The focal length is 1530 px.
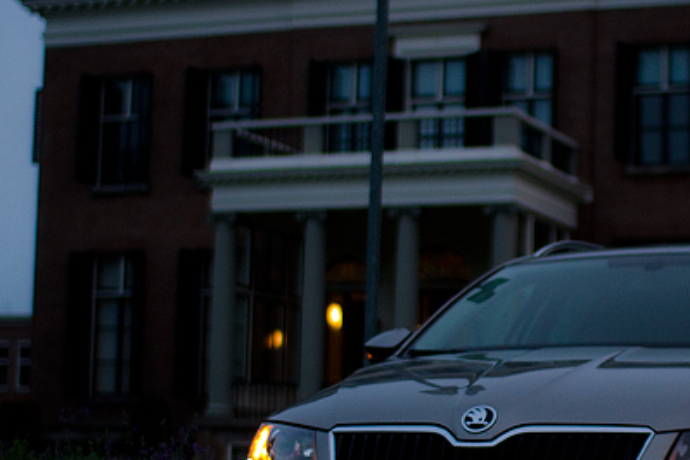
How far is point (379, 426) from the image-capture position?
494cm

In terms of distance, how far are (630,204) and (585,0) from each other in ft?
12.8

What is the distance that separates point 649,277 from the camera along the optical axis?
630cm

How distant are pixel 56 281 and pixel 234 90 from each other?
5536mm

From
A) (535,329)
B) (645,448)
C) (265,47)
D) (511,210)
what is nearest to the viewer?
(645,448)

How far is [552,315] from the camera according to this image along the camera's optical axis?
6.25 meters

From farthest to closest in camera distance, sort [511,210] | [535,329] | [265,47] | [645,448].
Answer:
[265,47]
[511,210]
[535,329]
[645,448]

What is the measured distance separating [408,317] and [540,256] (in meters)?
18.4

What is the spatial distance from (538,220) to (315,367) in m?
4.65

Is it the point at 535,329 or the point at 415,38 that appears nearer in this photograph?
the point at 535,329

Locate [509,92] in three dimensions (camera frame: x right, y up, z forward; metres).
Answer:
(3.09, 2.59, 28.86)

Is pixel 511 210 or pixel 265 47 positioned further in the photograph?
pixel 265 47

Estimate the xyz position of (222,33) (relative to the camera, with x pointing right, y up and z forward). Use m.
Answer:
(-2.47, 3.97, 31.46)

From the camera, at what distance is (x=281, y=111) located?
30635 mm

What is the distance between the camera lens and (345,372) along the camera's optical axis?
29.9 meters

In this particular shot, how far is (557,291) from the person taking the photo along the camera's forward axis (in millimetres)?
6477

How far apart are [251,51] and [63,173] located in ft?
16.3

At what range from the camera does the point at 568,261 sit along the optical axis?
6.75 metres

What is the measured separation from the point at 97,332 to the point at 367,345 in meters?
25.7

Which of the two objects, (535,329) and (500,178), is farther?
(500,178)

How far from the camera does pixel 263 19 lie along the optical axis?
3106 cm

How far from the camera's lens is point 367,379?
551cm

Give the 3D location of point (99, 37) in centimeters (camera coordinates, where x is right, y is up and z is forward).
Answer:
(-511, 402, 3266)
